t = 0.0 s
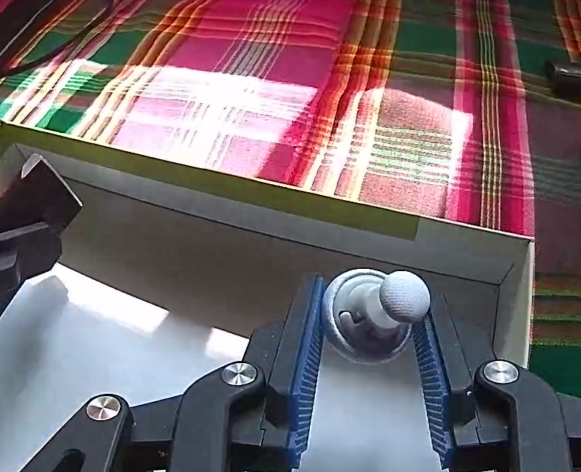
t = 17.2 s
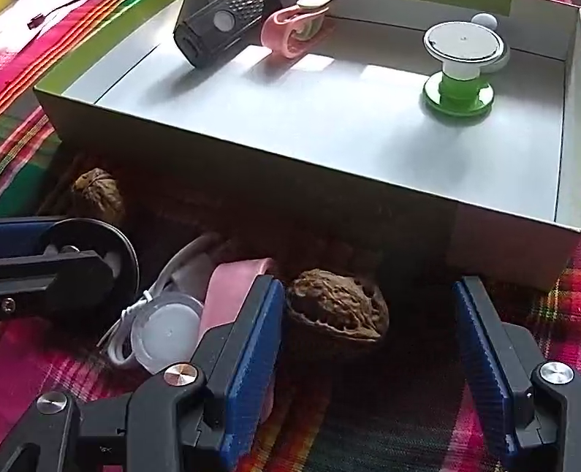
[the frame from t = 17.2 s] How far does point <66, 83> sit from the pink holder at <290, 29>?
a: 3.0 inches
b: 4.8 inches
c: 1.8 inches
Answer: b
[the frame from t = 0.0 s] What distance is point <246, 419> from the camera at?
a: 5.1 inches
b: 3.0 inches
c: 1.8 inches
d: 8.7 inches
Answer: b
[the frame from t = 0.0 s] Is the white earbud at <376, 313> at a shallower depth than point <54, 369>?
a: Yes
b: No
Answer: a
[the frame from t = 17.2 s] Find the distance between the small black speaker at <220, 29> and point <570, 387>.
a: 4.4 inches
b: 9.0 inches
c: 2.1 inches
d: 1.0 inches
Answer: b
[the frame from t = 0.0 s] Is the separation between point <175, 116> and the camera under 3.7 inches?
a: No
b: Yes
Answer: a
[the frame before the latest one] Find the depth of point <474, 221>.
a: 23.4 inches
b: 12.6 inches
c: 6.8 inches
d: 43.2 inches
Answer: c
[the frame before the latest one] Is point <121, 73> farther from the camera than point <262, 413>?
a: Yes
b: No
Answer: a
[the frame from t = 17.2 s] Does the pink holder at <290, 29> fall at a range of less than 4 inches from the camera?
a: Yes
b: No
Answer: b
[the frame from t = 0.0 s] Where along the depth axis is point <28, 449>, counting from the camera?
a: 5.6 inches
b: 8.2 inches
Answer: a
